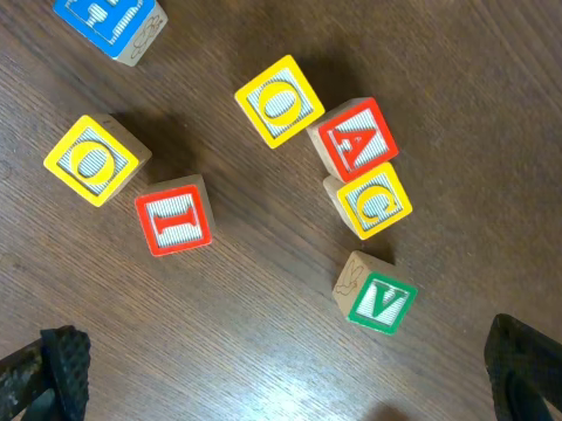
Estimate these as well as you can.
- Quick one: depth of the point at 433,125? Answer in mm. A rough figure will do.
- about 210 mm
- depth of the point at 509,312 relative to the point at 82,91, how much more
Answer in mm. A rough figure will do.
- about 62 mm
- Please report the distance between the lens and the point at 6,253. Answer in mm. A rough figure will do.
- about 201 mm
